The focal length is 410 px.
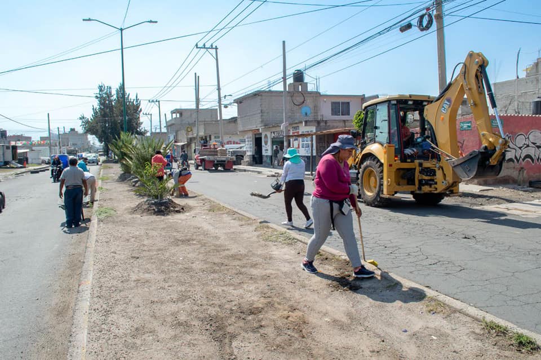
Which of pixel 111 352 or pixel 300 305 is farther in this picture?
pixel 300 305

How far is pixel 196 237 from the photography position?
794 cm

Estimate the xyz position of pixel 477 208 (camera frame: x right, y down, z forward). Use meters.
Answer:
(5.51, 0.76, 10.98)

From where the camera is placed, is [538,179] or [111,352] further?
[538,179]

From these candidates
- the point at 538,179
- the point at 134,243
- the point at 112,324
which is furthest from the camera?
the point at 538,179

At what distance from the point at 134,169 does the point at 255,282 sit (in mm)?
11311

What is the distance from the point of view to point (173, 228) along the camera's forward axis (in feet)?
29.3

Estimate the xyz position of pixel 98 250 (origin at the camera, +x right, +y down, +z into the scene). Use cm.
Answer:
(-297, 122, 713)

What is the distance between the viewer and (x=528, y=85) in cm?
2906

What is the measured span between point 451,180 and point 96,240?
790 centimetres

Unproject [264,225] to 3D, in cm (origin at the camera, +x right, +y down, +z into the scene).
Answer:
(-13, 95, 858)

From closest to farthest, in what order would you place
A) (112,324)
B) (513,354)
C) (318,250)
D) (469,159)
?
(513,354) < (112,324) < (318,250) < (469,159)

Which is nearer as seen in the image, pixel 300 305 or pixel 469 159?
pixel 300 305

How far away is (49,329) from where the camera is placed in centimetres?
432

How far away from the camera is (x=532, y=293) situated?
465cm

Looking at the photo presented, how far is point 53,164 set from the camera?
81.9 ft

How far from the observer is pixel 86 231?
948 cm

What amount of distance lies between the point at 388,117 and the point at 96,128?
51319 mm

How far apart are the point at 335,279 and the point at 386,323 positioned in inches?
49.9

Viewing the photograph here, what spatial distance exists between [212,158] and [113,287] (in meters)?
26.6

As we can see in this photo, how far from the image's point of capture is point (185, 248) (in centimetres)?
710

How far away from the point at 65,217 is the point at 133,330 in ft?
29.1

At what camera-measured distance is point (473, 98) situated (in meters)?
9.27
